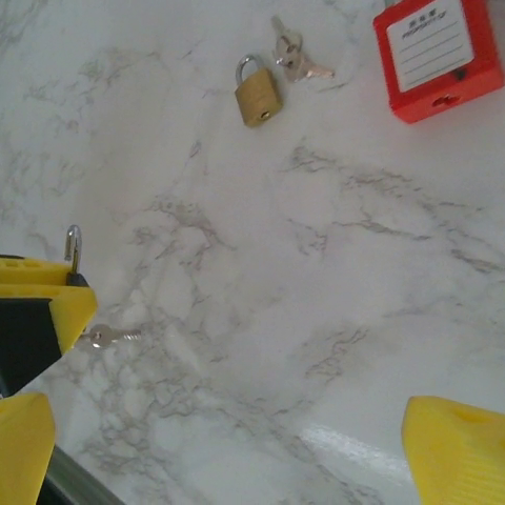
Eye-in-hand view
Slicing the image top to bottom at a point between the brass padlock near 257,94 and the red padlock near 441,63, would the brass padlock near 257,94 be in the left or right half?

left

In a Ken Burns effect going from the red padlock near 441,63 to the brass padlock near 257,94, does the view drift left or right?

left

